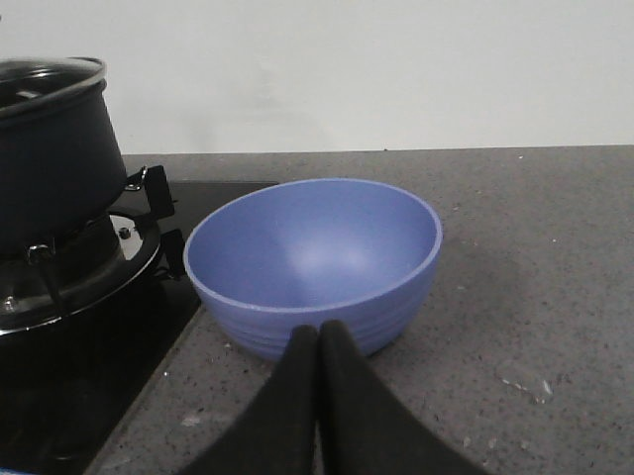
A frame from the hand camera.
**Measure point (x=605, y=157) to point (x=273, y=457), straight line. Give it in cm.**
Roughly 53.4cm in a straight line.

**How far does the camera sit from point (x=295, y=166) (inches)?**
Somewhere near 22.2in.

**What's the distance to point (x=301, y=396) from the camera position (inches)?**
The depth is 3.2in.

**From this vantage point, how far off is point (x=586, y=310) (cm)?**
Maybe 30.7cm.

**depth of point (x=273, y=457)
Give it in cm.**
6.4cm or so.

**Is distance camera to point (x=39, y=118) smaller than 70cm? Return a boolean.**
true

